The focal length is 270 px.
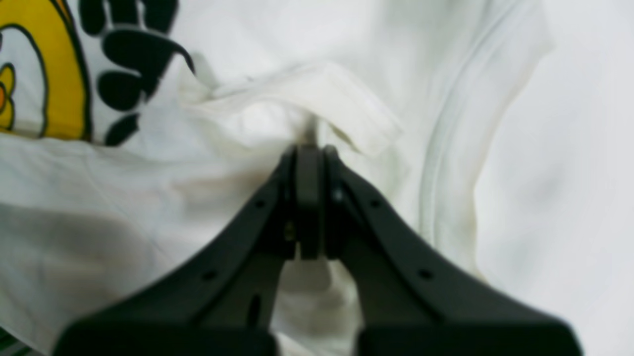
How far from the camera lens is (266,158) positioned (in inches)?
5.21

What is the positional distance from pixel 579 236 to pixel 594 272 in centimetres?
2.3

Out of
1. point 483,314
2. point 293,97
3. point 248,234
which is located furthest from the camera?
point 293,97

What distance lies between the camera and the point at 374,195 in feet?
0.291

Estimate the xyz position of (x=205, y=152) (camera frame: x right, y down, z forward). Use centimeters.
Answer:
(-5.5, -1.3, 13.3)

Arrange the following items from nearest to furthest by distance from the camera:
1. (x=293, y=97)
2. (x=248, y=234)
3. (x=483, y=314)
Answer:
(x=483, y=314), (x=248, y=234), (x=293, y=97)

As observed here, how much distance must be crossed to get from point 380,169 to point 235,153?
0.233 feet

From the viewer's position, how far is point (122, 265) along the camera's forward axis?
0.464 feet

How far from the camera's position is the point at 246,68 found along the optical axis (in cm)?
13.3

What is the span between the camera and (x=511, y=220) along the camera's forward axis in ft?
0.487

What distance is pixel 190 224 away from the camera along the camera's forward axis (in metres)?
0.138

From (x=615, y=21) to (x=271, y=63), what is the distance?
0.584 ft

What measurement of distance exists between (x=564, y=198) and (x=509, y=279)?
0.053 meters

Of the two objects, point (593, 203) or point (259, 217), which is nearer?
point (259, 217)

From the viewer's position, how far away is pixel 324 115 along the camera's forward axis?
125mm

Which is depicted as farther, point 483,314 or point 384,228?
point 384,228

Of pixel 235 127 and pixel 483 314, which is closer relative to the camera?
pixel 483 314

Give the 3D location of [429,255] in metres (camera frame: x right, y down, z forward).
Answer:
(0.026, 0.018, 0.064)

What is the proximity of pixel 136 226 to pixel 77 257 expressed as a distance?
0.039 meters

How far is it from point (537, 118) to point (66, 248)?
0.259 meters

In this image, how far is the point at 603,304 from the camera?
0.494 ft

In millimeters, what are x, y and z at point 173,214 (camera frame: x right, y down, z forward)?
(-73, 18, 137)

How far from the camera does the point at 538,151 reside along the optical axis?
0.473ft
